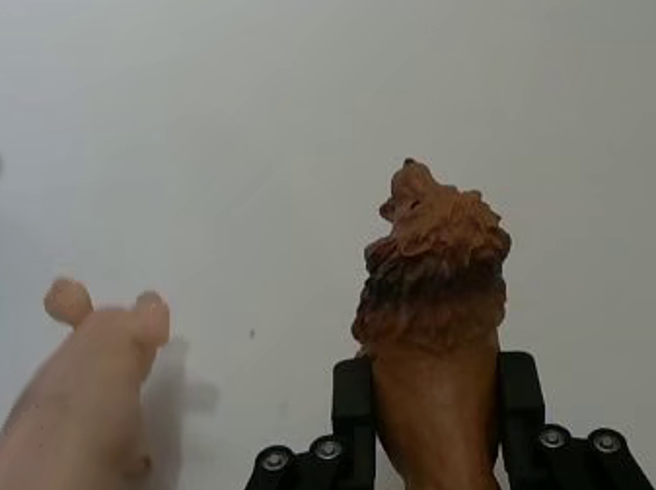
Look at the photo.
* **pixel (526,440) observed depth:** 15 centimetres
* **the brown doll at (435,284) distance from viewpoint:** 16 centimetres
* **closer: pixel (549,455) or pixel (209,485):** pixel (549,455)
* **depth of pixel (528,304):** 25 centimetres
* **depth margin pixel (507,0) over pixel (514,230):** 8 centimetres
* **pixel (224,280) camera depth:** 25 centimetres
